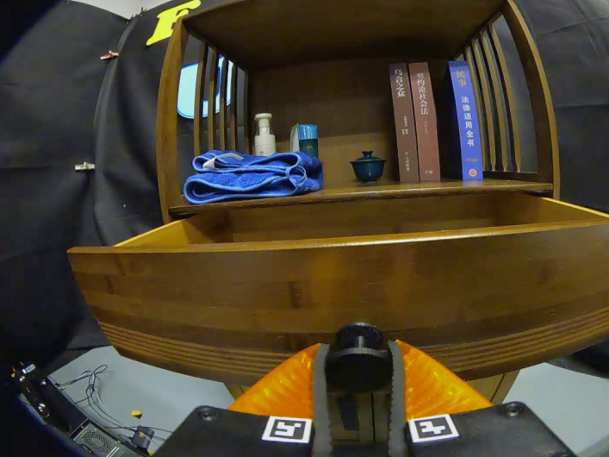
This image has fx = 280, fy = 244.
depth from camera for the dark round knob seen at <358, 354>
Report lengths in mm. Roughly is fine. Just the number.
116
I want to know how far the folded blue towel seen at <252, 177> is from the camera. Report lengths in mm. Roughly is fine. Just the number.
355
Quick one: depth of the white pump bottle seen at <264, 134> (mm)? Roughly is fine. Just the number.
544
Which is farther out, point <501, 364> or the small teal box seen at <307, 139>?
small teal box seen at <307, 139>
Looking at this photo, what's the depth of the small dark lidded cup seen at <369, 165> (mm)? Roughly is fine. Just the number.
519
